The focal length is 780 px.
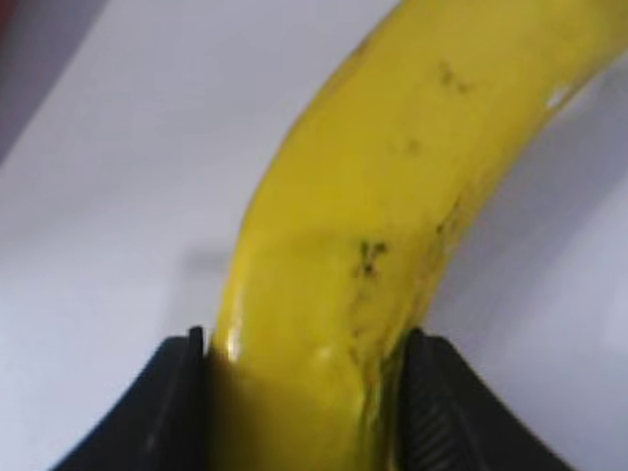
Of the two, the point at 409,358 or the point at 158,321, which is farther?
the point at 158,321

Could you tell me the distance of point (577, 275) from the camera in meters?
0.15

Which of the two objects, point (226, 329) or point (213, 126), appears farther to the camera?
point (213, 126)

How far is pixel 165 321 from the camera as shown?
0.508 ft

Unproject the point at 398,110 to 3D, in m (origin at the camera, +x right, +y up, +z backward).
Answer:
(0.012, 0.017, -0.106)

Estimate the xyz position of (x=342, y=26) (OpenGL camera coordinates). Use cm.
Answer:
(0.6, 4.4, -16.6)

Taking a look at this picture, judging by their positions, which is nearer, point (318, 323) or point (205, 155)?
point (318, 323)

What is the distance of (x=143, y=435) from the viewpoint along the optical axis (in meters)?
0.09

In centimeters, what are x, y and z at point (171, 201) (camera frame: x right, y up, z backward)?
(-2.9, 0.7, -16.0)

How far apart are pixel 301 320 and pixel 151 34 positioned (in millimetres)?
90

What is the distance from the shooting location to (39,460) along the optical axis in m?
0.15

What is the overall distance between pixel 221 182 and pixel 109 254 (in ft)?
0.09

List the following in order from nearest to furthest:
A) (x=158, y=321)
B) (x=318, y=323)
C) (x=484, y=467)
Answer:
(x=484, y=467) < (x=318, y=323) < (x=158, y=321)

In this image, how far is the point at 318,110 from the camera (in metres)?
0.11

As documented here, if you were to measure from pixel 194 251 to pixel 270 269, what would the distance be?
0.06 m

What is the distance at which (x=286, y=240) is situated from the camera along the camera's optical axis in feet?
0.35

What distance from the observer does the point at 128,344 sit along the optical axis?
154mm

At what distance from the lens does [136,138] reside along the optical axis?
0.16 meters

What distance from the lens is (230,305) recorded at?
0.351 feet

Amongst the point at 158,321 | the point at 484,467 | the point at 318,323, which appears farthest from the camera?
the point at 158,321

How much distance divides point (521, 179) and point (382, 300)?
0.07 metres

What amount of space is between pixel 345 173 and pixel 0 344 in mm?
88
